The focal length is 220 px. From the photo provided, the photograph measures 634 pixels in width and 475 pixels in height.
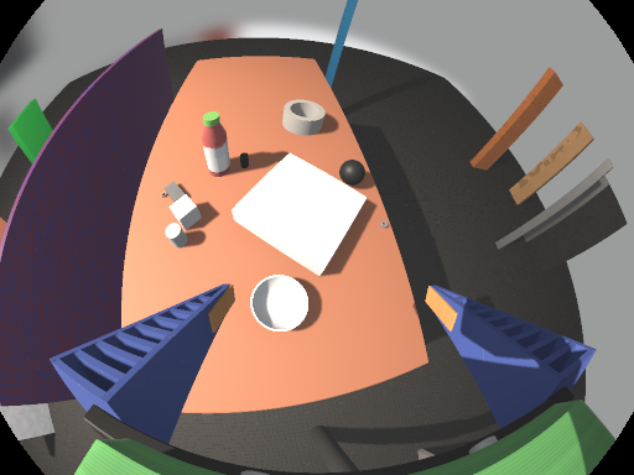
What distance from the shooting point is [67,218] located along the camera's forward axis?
0.253 m

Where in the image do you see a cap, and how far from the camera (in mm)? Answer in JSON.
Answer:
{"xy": [244, 160], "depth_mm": 431}

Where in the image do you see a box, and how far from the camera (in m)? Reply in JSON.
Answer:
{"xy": [300, 212], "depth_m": 0.388}

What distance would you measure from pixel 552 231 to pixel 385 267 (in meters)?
2.674

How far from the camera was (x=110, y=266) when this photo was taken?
414 millimetres

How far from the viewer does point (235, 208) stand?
1.201ft

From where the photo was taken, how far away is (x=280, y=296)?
351mm

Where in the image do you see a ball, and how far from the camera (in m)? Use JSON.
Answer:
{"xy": [352, 172], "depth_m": 0.443}

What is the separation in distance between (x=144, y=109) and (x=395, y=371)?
1.066 metres

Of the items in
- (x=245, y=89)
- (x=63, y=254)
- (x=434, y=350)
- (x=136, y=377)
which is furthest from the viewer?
(x=434, y=350)

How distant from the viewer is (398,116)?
223.1cm

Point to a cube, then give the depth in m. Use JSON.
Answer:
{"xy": [186, 212], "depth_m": 0.341}

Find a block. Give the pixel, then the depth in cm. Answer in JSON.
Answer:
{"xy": [173, 191], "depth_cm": 38.1}

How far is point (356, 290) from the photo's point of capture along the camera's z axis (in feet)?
1.264

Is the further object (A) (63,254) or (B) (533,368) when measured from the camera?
(A) (63,254)

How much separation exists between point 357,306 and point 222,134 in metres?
0.388

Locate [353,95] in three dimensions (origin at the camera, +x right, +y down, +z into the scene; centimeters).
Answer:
(42.6, -165.2, 224.0)

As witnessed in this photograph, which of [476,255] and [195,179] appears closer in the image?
[195,179]

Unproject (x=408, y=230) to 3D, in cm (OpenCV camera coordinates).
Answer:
(64.3, -4.8, 150.1)

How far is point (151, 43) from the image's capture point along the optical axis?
45.2cm

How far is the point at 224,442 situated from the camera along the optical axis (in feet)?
2.373

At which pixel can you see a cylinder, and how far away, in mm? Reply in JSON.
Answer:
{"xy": [176, 235], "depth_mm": 319}

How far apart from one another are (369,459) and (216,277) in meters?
1.335
